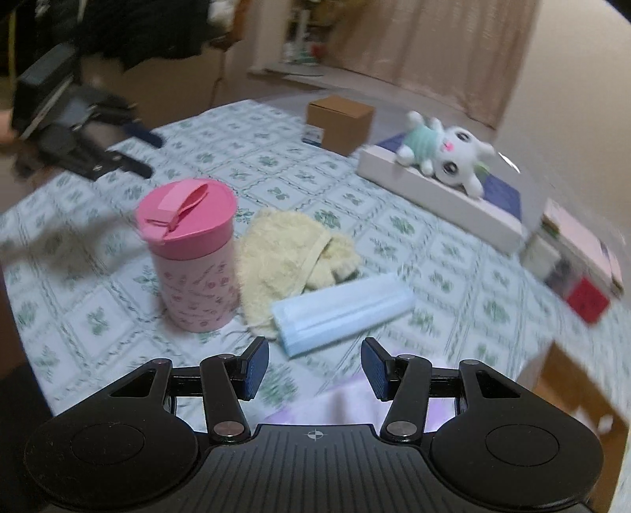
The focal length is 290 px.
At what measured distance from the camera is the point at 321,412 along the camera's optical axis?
7.42 inches

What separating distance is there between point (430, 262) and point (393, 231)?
0.082m

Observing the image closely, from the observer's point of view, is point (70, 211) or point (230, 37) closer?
point (70, 211)

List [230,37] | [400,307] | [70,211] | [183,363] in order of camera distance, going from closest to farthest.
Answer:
1. [183,363]
2. [400,307]
3. [70,211]
4. [230,37]

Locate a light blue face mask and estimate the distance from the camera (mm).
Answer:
(340, 310), 310 mm

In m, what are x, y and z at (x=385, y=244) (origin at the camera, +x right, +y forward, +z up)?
(0.108, 0.443, 0.044)

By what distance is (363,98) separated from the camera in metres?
1.153

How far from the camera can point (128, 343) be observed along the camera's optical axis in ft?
0.864

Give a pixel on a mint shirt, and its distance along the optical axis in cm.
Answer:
[421,143], 49.7 cm

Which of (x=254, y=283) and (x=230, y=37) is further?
(x=230, y=37)

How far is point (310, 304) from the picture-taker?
30.5 cm

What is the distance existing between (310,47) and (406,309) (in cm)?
219.5

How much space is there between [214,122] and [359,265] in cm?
57.5

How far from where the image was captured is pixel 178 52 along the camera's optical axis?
0.798 m

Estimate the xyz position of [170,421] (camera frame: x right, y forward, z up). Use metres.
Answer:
(-0.032, 0.054, -0.033)

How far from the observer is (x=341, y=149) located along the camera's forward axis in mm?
639

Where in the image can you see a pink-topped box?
(575, 261)

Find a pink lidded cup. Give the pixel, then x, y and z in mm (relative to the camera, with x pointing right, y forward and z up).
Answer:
[191,253], at (-99, 223, 16)

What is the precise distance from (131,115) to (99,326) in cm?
24.7

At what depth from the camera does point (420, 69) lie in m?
1.598

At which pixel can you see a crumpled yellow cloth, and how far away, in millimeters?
(285, 256), 330 millimeters

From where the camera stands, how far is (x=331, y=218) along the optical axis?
1.523 feet

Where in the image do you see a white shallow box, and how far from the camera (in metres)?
(437, 199), 0.513 metres
